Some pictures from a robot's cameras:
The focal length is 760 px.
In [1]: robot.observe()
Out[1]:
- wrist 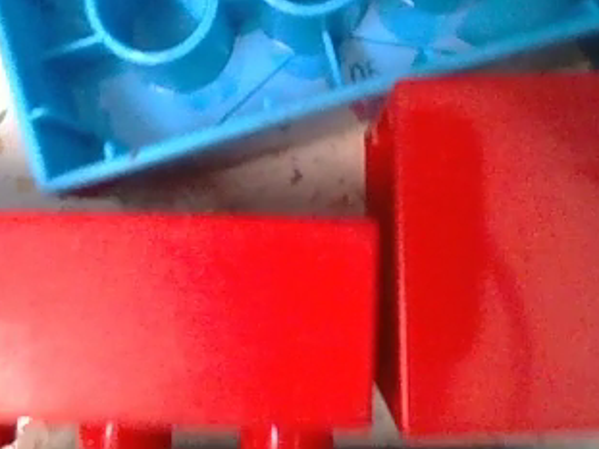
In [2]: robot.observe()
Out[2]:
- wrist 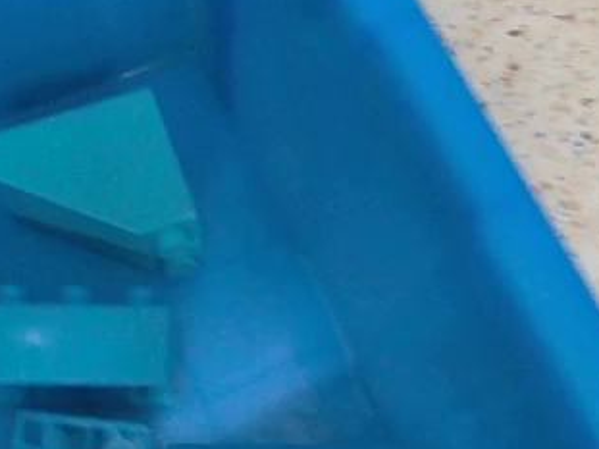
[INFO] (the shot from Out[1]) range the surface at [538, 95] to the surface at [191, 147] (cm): 3.2
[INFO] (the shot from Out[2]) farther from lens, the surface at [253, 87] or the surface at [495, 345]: surface at [253, 87]
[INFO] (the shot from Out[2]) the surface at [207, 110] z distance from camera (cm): 23.2
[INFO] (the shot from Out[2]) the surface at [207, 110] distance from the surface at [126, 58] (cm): 2.8
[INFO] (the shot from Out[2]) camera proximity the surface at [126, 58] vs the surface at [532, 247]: surface at [532, 247]
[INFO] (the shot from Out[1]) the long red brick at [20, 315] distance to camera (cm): 6.7
